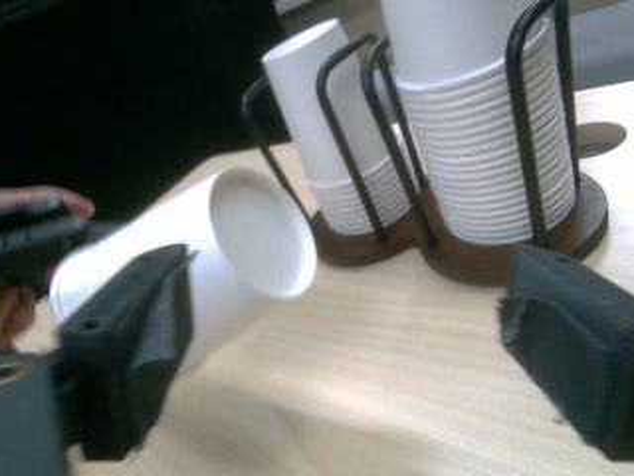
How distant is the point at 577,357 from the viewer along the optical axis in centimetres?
7.3

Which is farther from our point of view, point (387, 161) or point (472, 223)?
point (387, 161)

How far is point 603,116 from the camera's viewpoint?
322 mm

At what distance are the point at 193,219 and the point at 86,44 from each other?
1.111m

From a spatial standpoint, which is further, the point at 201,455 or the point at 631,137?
the point at 631,137

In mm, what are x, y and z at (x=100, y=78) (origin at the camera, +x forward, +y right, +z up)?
(1050, -537, 395)

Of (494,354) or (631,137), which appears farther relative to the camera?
(631,137)

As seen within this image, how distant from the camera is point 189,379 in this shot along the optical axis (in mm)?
286

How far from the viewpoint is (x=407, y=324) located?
0.243m

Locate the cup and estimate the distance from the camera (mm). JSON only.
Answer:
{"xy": [216, 246], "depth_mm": 138}

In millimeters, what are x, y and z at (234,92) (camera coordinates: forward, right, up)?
(1257, -241, 427)

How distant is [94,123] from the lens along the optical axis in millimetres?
1057

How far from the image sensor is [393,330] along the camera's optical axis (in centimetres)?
24.4

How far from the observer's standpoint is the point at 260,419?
0.769 ft

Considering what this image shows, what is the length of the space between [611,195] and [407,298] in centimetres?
13.4

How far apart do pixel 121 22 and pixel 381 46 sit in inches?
41.90

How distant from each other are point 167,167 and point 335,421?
1106mm

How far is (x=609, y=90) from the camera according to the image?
1.133 feet
